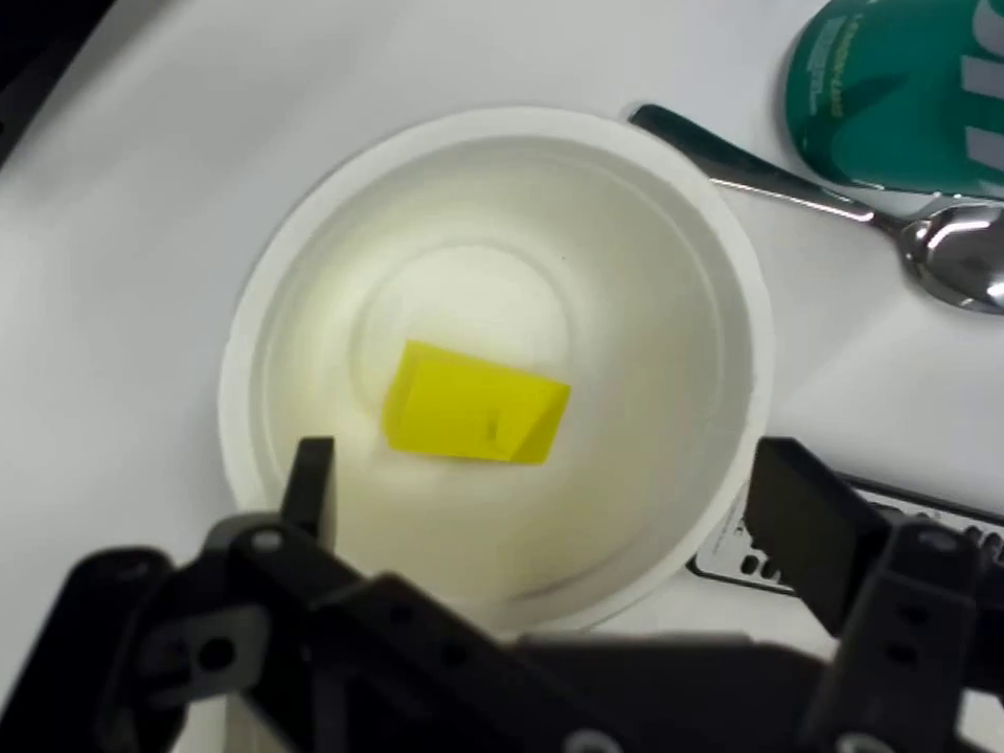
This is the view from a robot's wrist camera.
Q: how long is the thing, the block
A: Roughly 6.2 cm.
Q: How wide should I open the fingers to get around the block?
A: About 3.5 cm, judging by the image.
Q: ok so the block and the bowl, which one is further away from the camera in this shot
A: The block, by depth.
